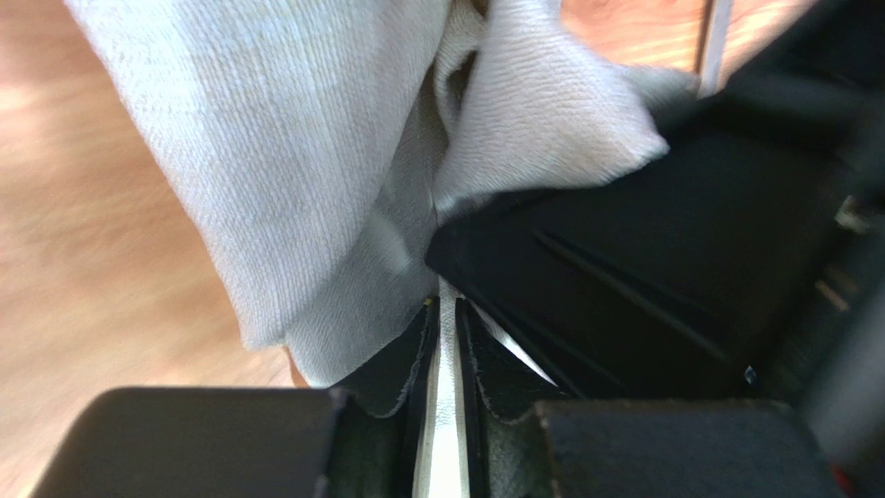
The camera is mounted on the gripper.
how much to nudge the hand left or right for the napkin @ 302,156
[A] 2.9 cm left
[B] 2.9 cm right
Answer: A
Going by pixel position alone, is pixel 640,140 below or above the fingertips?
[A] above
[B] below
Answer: A
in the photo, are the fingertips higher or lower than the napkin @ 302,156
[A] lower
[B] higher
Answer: A
